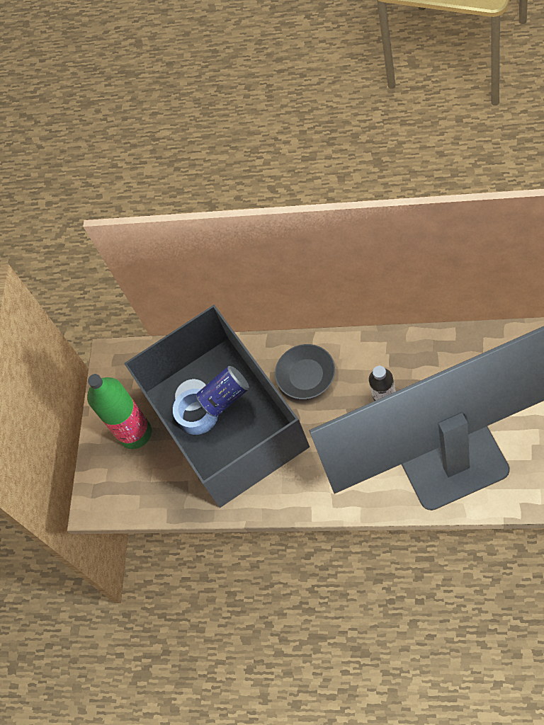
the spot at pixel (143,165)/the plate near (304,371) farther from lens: The spot at pixel (143,165).
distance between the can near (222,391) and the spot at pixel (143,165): 1.7 metres.
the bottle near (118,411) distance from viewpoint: 2.5 metres.
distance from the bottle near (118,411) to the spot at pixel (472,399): 0.8 metres.
